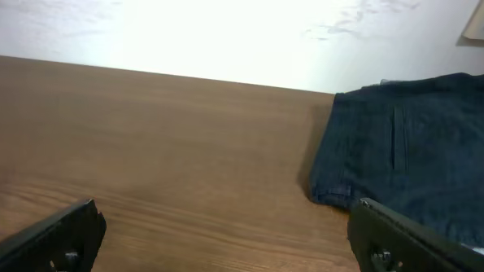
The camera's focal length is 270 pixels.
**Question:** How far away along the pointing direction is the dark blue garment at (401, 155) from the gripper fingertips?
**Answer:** Approx. 19.8 cm.

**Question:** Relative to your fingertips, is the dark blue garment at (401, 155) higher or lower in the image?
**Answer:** Higher.

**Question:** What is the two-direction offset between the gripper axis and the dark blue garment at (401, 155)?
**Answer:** Right 20.1 cm / down 6.4 cm.

